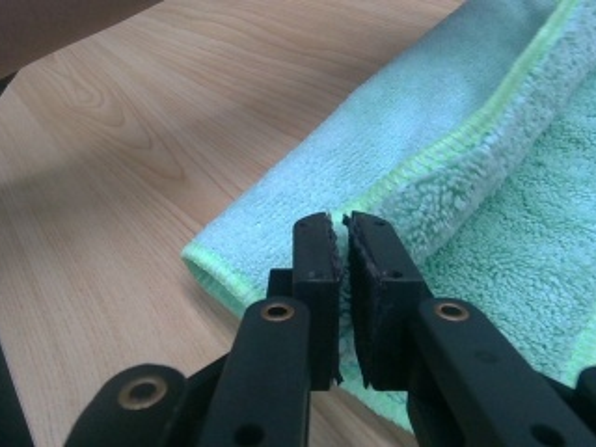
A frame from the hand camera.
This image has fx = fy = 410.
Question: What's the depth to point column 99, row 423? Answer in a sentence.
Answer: I'd estimate 51 millimetres.

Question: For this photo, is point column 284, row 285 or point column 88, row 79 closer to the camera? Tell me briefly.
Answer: Looks like point column 284, row 285.

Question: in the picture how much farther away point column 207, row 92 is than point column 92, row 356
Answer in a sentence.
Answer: Point column 207, row 92 sits 108 millimetres further back.

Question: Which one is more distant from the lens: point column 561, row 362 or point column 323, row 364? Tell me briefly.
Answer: Point column 561, row 362, by depth.

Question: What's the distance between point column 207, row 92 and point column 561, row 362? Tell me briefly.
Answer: Looks like 229 millimetres.

